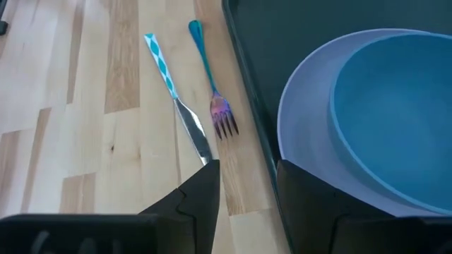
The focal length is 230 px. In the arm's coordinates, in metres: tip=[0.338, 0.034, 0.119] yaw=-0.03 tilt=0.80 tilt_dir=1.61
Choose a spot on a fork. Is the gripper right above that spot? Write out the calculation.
Fork: pixel (221, 110)
Where the gripper would land: (246, 203)
Error right in the image ~ -0.027 m
Error up in the image ~ 0.107 m
Image right, in the arm's axes = (cos(yaw), sin(yaw)) = (cos(-0.03), sin(-0.03)) = (1.000, -0.030)
Image up, in the arm's axes = (-sin(yaw), cos(yaw)) = (0.030, 1.000)
Move = error right * image right + error up * image up = -0.027 * (1.000, -0.030) + 0.107 * (0.030, 1.000) = (-0.024, 0.108) m
Target = tip + move = (0.338, 0.034) + (-0.024, 0.108) = (0.314, 0.142) m
Distance to move = sqrt((-0.024)**2 + 0.108**2) = 0.111 m
Lined up (within 0.02 m)? 0.111 >= 0.02, so no
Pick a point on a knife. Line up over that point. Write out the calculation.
Knife: pixel (176, 99)
Where the gripper would land: (246, 203)
Error right in the image ~ -0.084 m
Error up in the image ~ 0.126 m
Image right, in the arm's axes = (cos(yaw), sin(yaw)) = (cos(-0.03), sin(-0.03)) = (1.000, -0.030)
Image up, in the arm's axes = (-sin(yaw), cos(yaw)) = (0.030, 1.000)
Move = error right * image right + error up * image up = -0.084 * (1.000, -0.030) + 0.126 * (0.030, 1.000) = (-0.080, 0.129) m
Target = tip + move = (0.338, 0.034) + (-0.080, 0.129) = (0.258, 0.163) m
Distance to move = sqrt((-0.080)**2 + 0.129**2) = 0.152 m
Lined up before moving (within 0.02 m)? 0.152 >= 0.02, so no
